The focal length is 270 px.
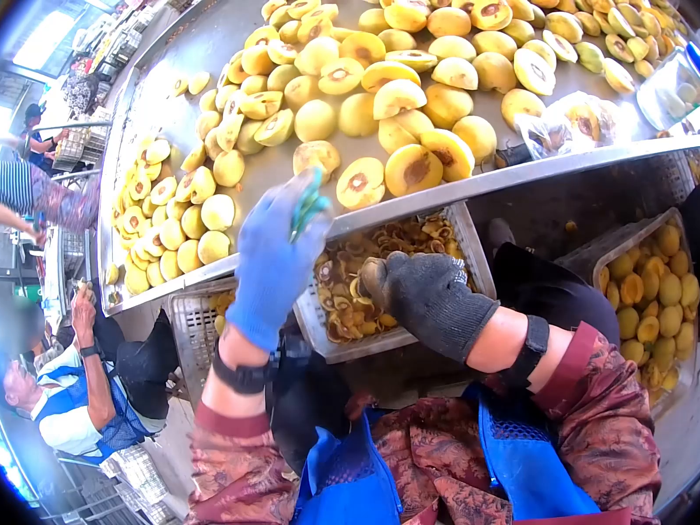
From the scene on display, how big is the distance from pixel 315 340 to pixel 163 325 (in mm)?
474

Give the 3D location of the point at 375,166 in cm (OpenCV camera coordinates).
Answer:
(2.9, -11.2, 29.9)

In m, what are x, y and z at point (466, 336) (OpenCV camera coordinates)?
(0.098, 0.063, 0.206)

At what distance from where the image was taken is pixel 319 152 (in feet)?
1.097

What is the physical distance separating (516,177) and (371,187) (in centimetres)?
16.1

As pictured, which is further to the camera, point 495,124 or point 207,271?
point 207,271

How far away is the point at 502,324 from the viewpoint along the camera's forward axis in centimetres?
19.6

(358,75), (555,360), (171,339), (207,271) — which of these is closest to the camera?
(555,360)

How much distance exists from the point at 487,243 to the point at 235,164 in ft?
1.947

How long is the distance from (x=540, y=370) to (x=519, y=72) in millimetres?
357

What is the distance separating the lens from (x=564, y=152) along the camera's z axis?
22.3cm

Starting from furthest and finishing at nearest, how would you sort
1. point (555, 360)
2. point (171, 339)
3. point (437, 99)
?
point (171, 339) → point (437, 99) → point (555, 360)

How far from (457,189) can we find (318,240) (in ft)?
0.500

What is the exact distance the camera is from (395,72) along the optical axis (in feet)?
0.874

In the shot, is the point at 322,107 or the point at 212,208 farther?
the point at 212,208

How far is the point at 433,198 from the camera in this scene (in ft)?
0.876

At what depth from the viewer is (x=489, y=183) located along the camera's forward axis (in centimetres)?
24.7

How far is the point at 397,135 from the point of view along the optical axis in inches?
11.56

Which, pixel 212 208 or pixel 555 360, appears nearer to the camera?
pixel 555 360

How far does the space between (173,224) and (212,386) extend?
0.357 m

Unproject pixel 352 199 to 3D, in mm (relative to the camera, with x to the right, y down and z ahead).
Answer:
(3, -72, 303)

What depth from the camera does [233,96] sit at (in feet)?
1.316

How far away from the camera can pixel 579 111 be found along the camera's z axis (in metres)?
0.207
